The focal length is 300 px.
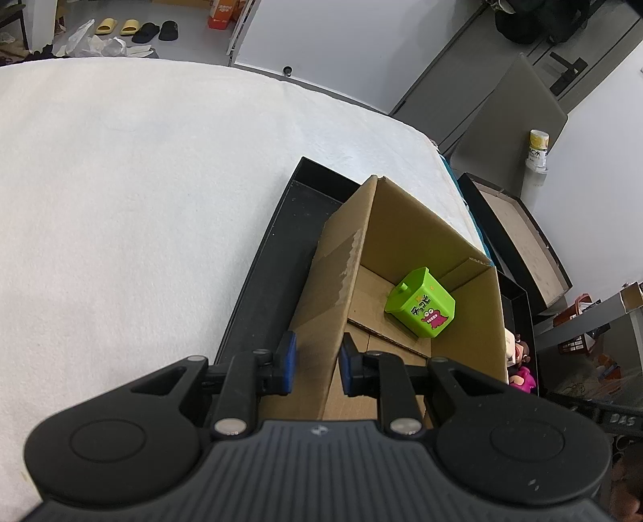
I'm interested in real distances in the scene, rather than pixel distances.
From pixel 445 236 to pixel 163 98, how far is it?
383mm

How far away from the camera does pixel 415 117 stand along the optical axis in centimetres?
137.9

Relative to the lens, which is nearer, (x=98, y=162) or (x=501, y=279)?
(x=98, y=162)

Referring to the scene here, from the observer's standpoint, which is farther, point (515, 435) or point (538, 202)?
point (538, 202)

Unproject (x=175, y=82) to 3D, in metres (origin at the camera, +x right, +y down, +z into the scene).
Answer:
(-0.209, -0.272, 0.336)

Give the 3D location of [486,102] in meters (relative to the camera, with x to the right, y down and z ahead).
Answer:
(0.426, -0.425, 0.588)

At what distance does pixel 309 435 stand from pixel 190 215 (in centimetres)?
24.6

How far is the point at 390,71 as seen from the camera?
4.272 ft

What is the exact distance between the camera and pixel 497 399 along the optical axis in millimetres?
63

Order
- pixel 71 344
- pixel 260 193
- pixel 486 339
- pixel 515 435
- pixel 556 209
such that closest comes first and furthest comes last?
pixel 515 435
pixel 71 344
pixel 486 339
pixel 260 193
pixel 556 209

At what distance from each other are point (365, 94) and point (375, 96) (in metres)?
0.060

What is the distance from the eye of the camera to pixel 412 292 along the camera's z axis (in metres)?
0.260

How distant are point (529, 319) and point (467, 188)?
0.332m

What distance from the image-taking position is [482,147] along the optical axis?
2.247ft

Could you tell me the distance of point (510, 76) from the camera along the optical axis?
53.5 cm

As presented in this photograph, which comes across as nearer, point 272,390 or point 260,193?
point 272,390

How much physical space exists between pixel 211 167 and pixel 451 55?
1514 mm

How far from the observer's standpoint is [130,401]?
0.062 metres

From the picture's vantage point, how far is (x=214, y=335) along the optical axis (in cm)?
21.6

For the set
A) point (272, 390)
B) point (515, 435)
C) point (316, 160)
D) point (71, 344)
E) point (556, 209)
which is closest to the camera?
point (515, 435)

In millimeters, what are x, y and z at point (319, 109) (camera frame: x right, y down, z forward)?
(0, -271, 456)

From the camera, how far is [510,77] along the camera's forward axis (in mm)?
537

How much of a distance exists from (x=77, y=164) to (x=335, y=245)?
0.274 meters
